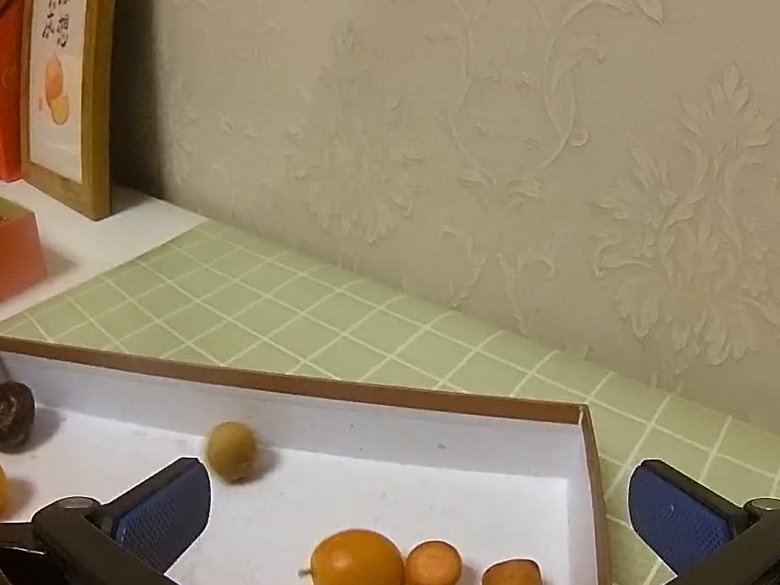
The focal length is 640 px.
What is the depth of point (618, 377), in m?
0.358
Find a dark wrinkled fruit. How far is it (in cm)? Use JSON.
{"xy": [6, 413], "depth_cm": 28.5}
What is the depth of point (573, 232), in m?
0.373
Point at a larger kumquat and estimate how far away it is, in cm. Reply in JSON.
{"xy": [356, 567], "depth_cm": 21.6}
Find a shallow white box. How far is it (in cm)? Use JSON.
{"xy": [337, 388], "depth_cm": 28.6}
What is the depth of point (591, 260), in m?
0.373
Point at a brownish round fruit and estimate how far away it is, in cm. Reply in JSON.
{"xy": [232, 449], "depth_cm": 27.9}
